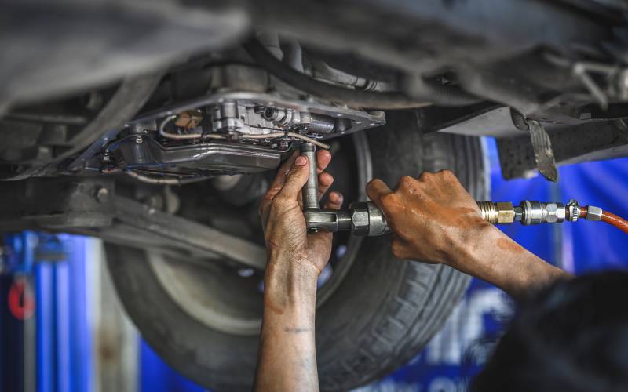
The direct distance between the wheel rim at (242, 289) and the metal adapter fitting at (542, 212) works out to 0.7m.
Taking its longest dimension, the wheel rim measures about 0.4m.
